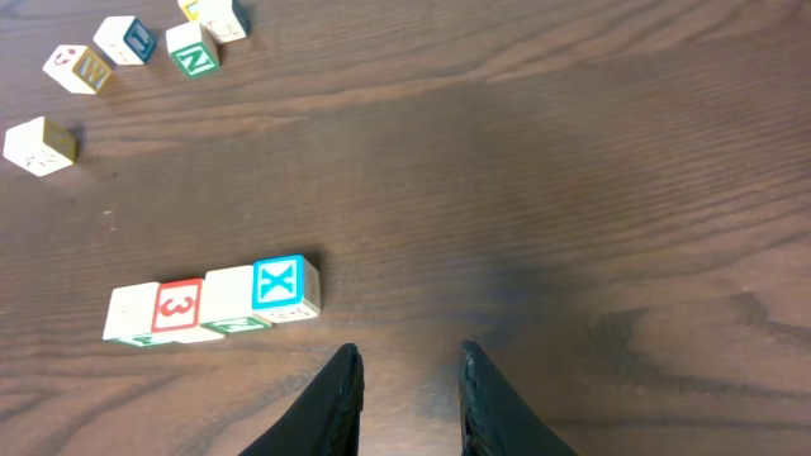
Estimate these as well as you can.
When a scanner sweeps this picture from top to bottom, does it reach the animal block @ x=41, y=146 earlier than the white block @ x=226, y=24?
No

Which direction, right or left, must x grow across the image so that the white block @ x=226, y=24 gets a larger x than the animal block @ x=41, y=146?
Right

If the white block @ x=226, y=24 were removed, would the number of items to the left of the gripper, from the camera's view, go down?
Yes

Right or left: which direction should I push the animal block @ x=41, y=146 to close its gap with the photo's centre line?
Right

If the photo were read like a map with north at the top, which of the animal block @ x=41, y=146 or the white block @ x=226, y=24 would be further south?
The animal block

